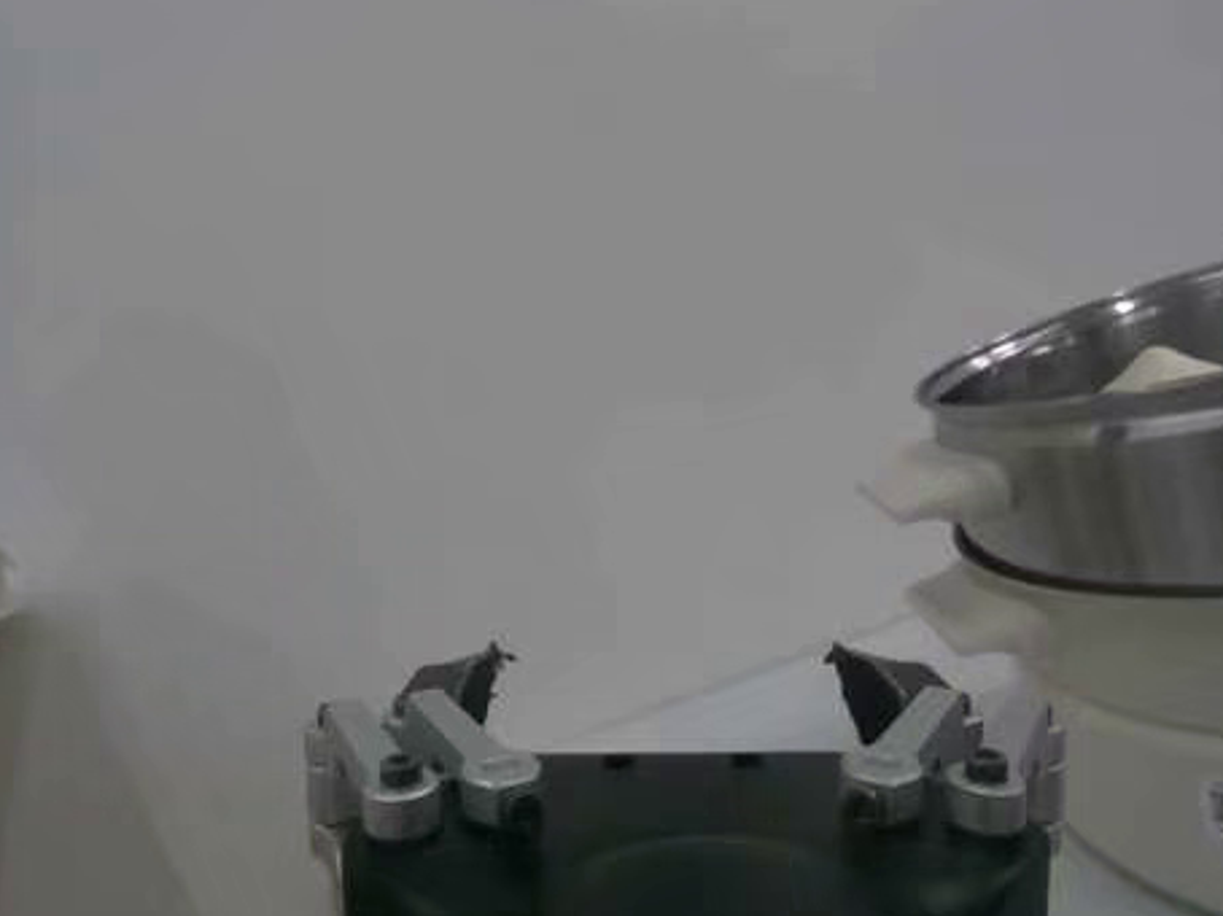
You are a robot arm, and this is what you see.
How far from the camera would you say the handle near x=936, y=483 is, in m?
0.355 m
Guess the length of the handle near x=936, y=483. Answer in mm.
60 mm
